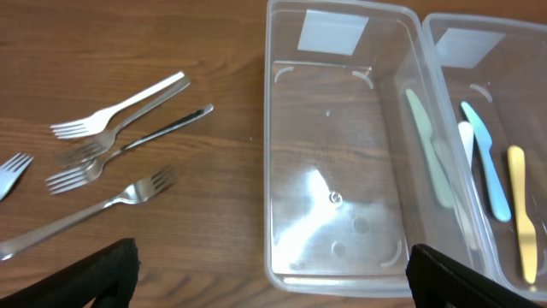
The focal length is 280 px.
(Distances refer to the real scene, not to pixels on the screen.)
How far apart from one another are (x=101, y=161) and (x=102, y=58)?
158 millimetres

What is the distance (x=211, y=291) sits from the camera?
0.278 meters

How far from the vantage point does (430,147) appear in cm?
30.3

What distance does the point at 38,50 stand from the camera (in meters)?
0.375

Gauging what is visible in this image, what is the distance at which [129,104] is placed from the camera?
0.352 m

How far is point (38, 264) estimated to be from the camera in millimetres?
272

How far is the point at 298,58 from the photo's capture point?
15.88 inches

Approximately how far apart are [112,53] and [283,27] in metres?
0.241

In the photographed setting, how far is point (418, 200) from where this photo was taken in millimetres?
340

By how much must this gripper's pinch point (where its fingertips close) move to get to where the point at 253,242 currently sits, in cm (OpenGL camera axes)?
(-2.2, -6.1, -20.6)

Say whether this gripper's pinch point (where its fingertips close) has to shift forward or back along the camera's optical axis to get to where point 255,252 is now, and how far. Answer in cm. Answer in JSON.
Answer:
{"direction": "forward", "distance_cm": 20.2}

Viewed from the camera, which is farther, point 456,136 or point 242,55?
point 242,55

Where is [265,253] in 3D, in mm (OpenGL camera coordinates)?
(-9, -96, -271)

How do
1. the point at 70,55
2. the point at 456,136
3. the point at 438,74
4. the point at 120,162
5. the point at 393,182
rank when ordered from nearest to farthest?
the point at 456,136
the point at 438,74
the point at 120,162
the point at 393,182
the point at 70,55

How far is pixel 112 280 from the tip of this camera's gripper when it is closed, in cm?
4.9

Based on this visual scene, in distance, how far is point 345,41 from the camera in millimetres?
377

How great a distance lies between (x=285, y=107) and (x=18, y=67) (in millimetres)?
354

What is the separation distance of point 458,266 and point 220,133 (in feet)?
1.005

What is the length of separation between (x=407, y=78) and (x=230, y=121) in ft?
0.762

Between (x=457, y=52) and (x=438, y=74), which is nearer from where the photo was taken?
(x=438, y=74)

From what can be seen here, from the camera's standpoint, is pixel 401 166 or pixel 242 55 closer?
pixel 401 166

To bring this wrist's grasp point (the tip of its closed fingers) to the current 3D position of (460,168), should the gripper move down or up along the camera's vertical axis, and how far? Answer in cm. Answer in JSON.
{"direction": "up", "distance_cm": 2.1}

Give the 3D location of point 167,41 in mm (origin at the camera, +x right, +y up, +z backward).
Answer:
(-156, 166, -405)

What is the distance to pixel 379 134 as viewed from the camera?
1.232 feet

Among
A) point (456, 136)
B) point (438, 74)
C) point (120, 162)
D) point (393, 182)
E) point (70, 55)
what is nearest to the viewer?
point (456, 136)

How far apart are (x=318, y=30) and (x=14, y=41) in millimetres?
414

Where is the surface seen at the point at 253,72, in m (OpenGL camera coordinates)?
(-0.030, 0.118, -0.396)
